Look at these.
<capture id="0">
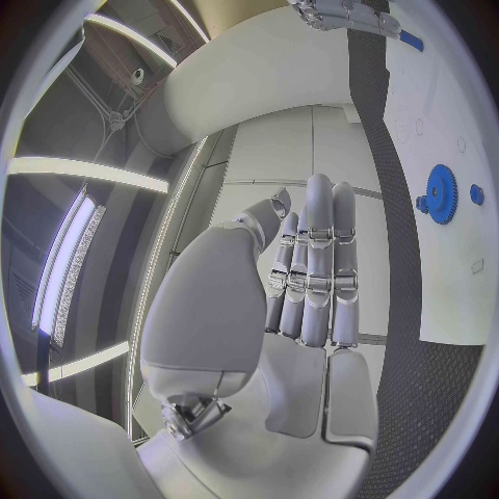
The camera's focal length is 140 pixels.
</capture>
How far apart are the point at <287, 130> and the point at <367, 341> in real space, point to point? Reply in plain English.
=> The Euclidean distance from the point at <287, 130> to the point at <367, 341> measures 1.60 m.
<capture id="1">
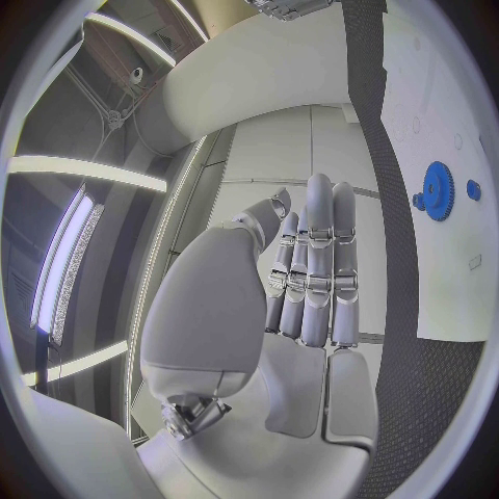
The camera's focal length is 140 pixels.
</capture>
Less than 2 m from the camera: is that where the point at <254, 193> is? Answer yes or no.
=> yes
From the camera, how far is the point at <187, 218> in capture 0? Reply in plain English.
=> The camera sees the point at <187, 218> in capture 0 at a depth of 1.80 m.
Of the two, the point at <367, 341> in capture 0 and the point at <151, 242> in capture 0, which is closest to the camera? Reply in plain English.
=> Of the point at <367, 341> in capture 0 and the point at <151, 242> in capture 0, nearest the camera position is the point at <367, 341> in capture 0.
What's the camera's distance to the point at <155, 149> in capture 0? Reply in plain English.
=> The point at <155, 149> in capture 0 has a depth from the camera of 1.47 m.
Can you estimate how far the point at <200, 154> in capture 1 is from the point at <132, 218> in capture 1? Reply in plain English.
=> Between the point at <132, 218> in capture 1 and the point at <200, 154> in capture 1, the distance is 1.36 m.
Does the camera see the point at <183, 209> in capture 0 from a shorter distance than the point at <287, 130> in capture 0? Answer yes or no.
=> no
